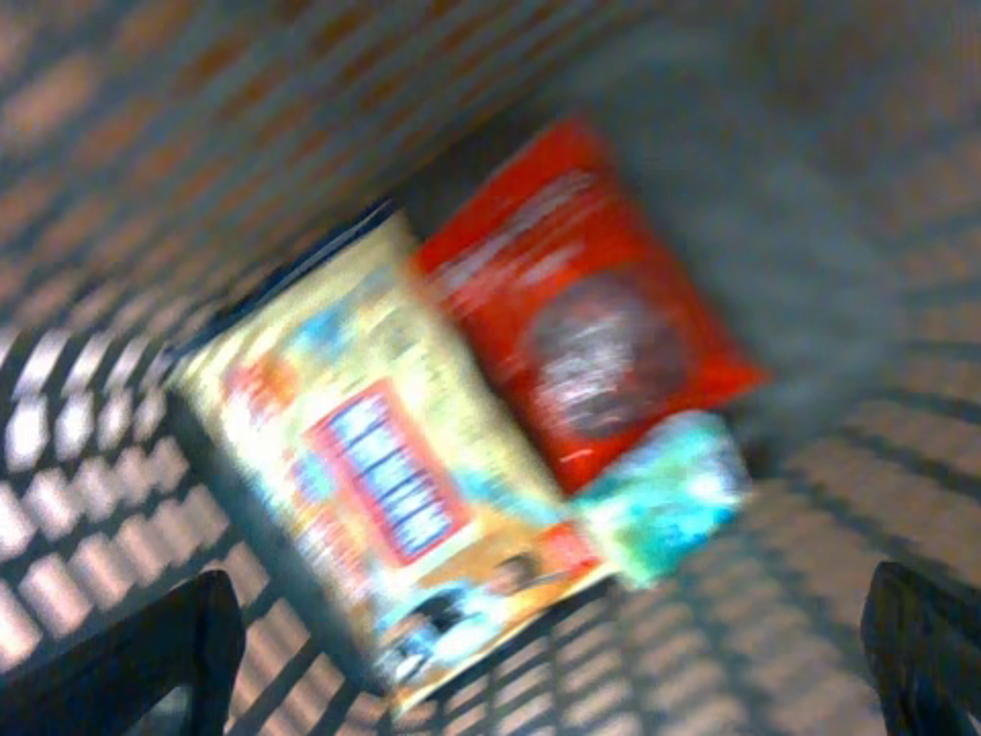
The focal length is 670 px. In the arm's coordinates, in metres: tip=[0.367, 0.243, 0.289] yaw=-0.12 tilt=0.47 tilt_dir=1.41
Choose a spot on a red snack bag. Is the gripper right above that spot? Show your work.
Red snack bag: at (603, 346)
Spot straight below the gripper: (547, 443)
Offset right in the picture ≈ 0.027 m
Offset up in the picture ≈ 0.049 m
Picture right, in the arm's axes = (cos(yaw), sin(yaw)) = (cos(-0.12), sin(-0.12)) = (0.993, -0.120)
Picture up, in the arm's axes = (-sin(yaw), cos(yaw)) = (0.120, 0.993)
Move = offset right × picture right + offset up × picture up = 0.027 × (0.993, -0.120) + 0.049 × (0.120, 0.993) = (0.033, 0.045) m
New position = tip + move = (0.367, 0.243) + (0.033, 0.045) = (0.400, 0.288) m
Length of the move = √(0.033² + 0.045²) = 0.056 m
Lined up (within 0.02 m)? 0.056 ≥ 0.02, so no
